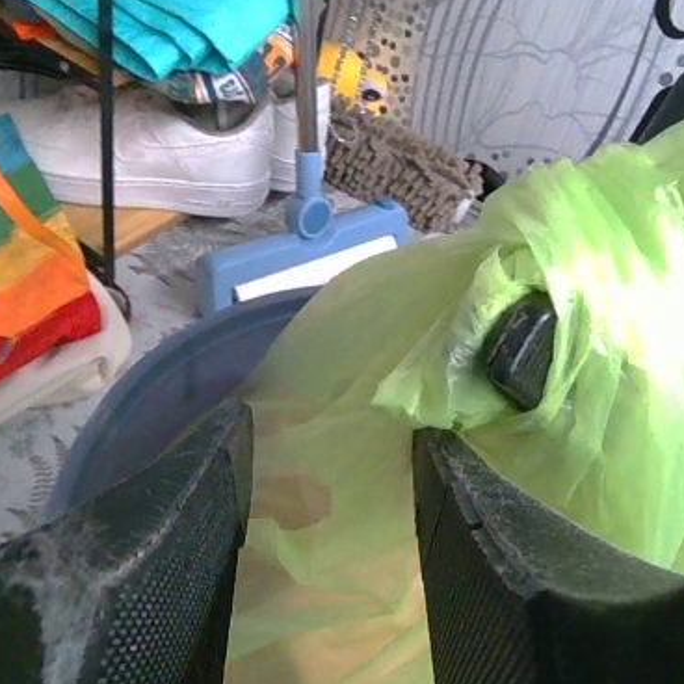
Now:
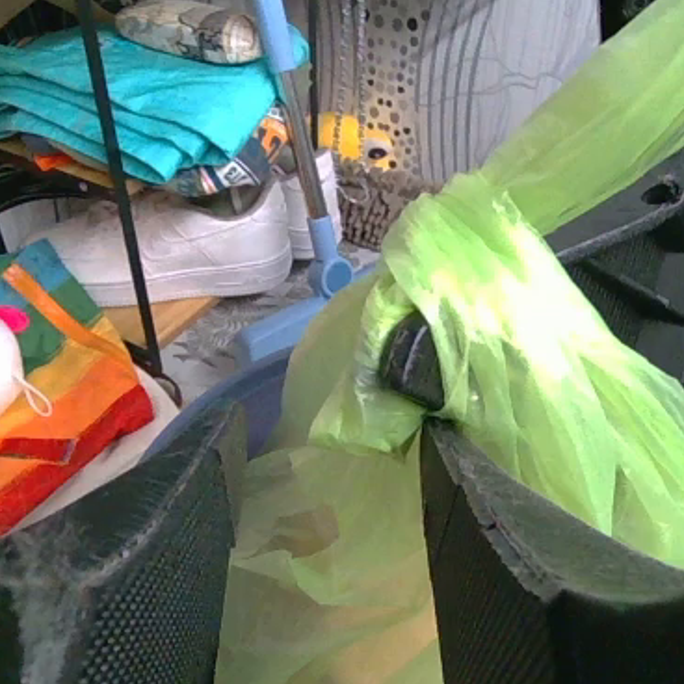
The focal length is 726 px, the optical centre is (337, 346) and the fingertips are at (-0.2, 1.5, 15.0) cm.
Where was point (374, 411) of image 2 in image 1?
[462, 395]
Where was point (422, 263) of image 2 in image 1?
[561, 240]
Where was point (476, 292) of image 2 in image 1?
[613, 291]
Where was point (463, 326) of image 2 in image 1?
[589, 326]
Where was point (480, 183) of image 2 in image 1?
[642, 162]
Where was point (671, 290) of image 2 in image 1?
out of view
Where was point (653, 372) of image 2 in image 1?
out of view
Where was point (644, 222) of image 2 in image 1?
out of view
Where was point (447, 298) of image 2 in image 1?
[581, 289]
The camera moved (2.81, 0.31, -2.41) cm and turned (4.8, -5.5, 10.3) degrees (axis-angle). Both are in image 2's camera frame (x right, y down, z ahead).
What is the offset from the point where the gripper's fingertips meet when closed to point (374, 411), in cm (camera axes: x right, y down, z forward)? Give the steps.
Same point in image 1: (462, 395)
Lens distortion: small
Without the rotation = (462, 395) rotated by (-4.8, 5.5, -10.3) degrees = (549, 428)
Disparity in x = 549 − 374 = 175 px
Pixels from centre = 549 − 337 = 212 px
Depth = (focal length × move right − pixels from centre × move ahead) / disparity = (726 × 2.81 − 212 × (-2.41)) / 175 = (2040.06 − (-510.92)) / 175 = 2550.98 / 175 = 14.6 cm
Right of the camera = (x − centre x) × depth / focal length = (374 − 337) × 14.6 / 726 = 0.7 cm
Down from the camera = (y − centre y) × depth / focal length = (411 − 346) × 14.6 / 726 = 1.3 cm
From the fingertips = (right, down, depth) − fingertips = (0.7, 1.3, 14.6) − (-0.2, 1.5, 15.0) = (0.9, -0.2, -0.4) cm
Between the fingers? yes
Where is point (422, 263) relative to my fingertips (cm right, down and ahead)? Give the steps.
Same point in image 1: (561, 240)
Lens distortion: small
Without the rotation = (561, 240) rotated by (-4.8, 5.5, -10.3) degrees = (619, 253)
Disparity in x = 619 − 422 = 197 px
Pixels from centre = 619 − 337 = 282 px
Depth = (focal length × move right − pixels from centre × move ahead) / disparity = (726 × 2.81 − 282 × (-2.41)) / 197 = (2040.06 − (-679.62)) / 197 = 2719.68 / 197 = 13.8 cm
Right of the camera = (x − centre x) × depth / focal length = (422 − 337) × 13.8 / 726 = 1.6 cm
Down from the camera = (y − centre y) × depth / focal length = (263 − 346) × 13.8 / 726 = -1.6 cm
From the fingertips = (right, down, depth) − fingertips = (1.6, -1.6, 13.8) − (-0.2, 1.5, 15.0) = (1.8, -3.1, -1.2) cm
Between the fingers? no
